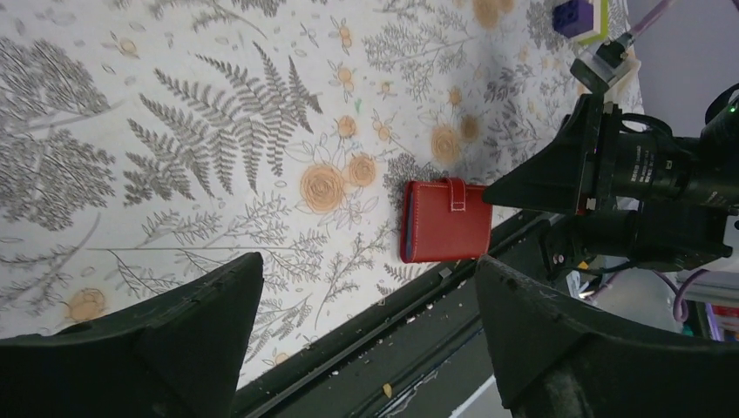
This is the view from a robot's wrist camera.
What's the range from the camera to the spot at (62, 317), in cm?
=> 21.4 cm
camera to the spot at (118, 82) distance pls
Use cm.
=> 22.9 cm
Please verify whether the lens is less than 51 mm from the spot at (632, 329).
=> no
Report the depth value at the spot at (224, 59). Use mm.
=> 263 mm
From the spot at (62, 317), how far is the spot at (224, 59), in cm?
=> 19.1 cm
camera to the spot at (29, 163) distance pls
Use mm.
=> 206 mm
